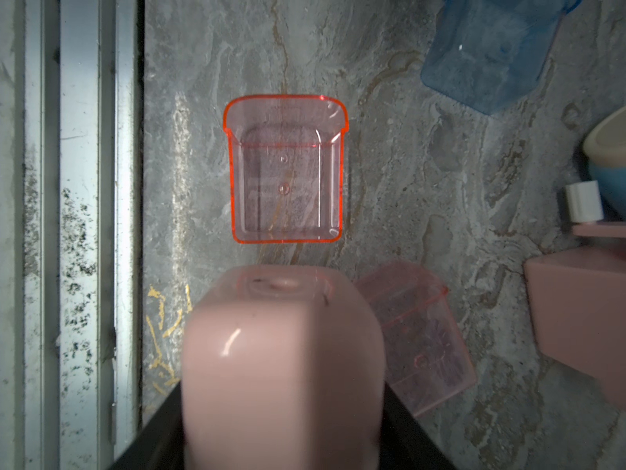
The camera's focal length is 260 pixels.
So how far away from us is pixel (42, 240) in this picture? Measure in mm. 124 millimetres
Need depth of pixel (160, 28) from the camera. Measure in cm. 13.0 centimetres
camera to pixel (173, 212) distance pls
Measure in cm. 13.4 centimetres
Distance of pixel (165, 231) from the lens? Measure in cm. 13.4 centimetres
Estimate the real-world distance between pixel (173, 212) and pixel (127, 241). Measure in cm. 2.8 centimetres
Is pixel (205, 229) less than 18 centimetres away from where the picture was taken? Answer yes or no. yes
